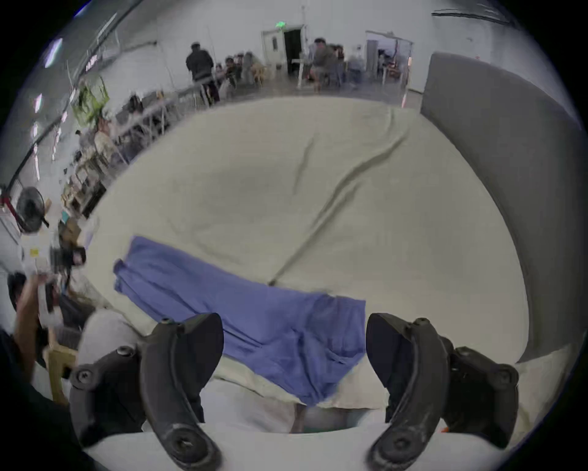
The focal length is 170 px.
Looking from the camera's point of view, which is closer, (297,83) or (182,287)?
(182,287)

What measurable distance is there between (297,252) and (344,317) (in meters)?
0.14

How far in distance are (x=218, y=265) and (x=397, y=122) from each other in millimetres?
990

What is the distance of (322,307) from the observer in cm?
25.4

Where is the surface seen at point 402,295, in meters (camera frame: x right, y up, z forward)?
(0.190, -0.105, 0.256)

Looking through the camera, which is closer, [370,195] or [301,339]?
[301,339]

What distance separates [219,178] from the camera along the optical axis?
0.48m

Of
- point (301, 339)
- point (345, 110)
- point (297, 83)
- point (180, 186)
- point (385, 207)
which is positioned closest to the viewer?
point (301, 339)

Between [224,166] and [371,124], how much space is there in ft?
2.11

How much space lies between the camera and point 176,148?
0.71 metres

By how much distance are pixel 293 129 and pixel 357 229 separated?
0.52 meters

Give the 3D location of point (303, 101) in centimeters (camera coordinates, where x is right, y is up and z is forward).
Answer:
(5.7, 85.0, 89.1)

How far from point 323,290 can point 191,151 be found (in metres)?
0.78

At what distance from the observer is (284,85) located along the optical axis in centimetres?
367.3

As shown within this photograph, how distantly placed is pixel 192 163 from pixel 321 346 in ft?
2.33

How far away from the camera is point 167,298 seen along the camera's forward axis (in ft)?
0.92

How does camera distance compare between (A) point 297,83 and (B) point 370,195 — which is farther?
(A) point 297,83

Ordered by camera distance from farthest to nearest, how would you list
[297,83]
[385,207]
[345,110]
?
[297,83] > [345,110] > [385,207]

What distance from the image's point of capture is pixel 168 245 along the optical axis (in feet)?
1.19

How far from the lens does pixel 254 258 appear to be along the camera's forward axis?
1.064ft

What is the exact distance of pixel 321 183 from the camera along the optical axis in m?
0.42

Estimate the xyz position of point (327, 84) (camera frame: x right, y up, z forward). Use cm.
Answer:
(82.6, 370.7, 317.7)

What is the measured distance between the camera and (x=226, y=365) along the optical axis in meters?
0.22
